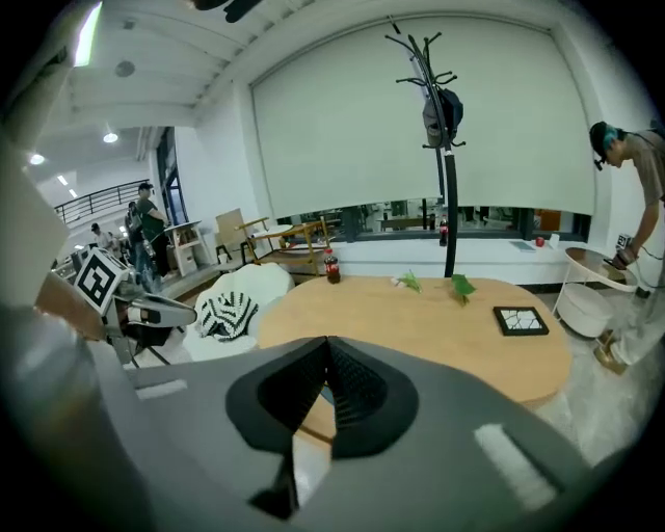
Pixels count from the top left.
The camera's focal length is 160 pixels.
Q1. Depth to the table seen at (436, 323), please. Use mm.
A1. 369 millimetres

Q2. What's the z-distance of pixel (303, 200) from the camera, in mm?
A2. 1548 millimetres

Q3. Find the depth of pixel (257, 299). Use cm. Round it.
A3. 100 centimetres

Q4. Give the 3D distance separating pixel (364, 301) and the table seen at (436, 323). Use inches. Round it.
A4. 10 inches

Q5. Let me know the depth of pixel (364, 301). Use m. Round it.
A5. 0.54 metres

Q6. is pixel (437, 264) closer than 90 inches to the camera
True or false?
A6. true

